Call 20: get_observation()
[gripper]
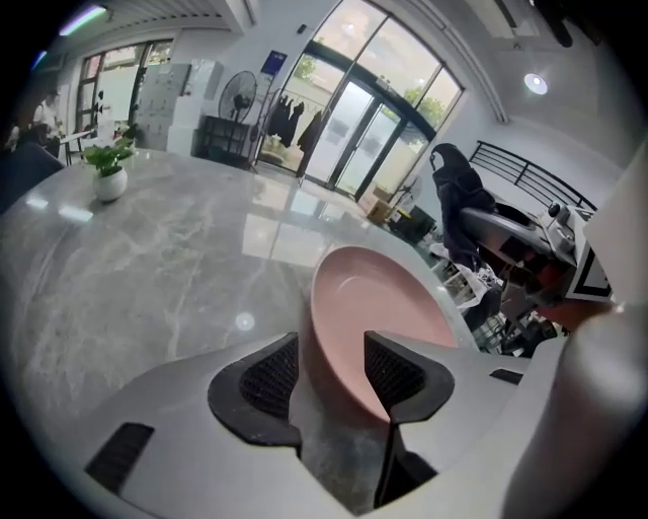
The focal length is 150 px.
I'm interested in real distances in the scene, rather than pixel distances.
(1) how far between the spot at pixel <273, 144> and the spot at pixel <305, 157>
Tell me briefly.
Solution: Estimated: 2.3 feet.
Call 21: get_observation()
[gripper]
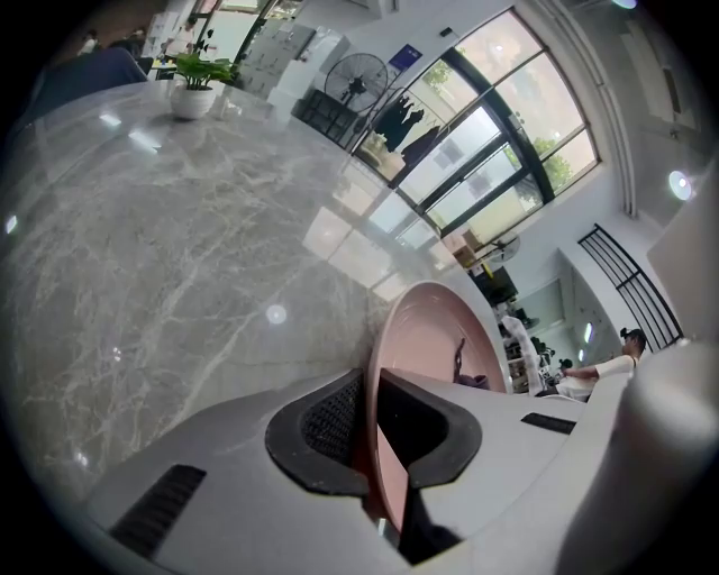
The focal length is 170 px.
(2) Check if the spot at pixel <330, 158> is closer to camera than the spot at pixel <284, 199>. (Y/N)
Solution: N
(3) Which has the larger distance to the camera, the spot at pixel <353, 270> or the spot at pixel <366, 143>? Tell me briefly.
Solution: It's the spot at pixel <366, 143>.
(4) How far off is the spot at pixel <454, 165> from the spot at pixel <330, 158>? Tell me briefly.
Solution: They're about 11.6 feet apart.
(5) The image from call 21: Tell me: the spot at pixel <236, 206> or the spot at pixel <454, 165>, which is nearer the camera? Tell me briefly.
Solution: Looks like the spot at pixel <236, 206>.
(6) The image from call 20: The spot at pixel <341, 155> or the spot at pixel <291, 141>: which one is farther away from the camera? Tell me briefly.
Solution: The spot at pixel <341, 155> is the more distant one.
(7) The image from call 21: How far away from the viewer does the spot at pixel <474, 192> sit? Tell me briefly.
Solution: Approximately 9.3 feet.
